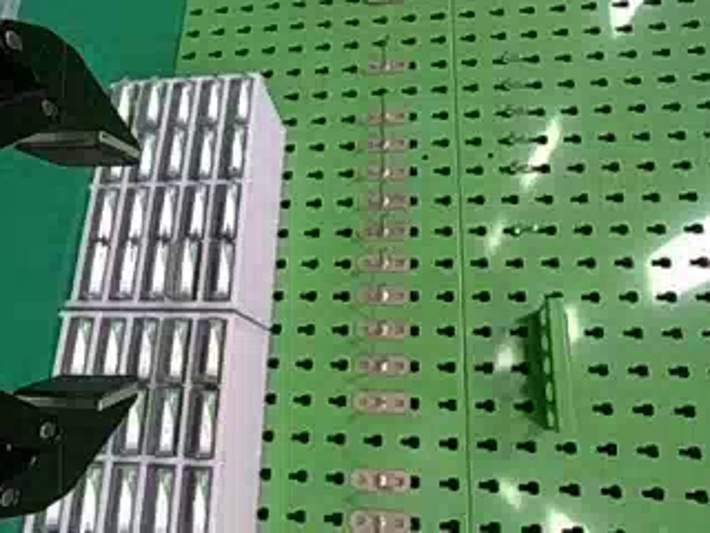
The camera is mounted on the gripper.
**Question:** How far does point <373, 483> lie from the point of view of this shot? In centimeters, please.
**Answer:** ~62.7 cm

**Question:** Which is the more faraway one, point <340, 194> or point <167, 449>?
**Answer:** Point <340, 194>

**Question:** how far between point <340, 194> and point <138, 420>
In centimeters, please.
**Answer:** ~42.7 cm

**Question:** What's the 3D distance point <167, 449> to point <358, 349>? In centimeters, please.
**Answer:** ~28.0 cm

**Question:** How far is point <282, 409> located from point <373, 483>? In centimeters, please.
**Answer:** ~15.7 cm

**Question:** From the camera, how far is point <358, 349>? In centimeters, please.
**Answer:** ~68.1 cm

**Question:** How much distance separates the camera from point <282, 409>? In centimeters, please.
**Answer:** ~66.7 cm

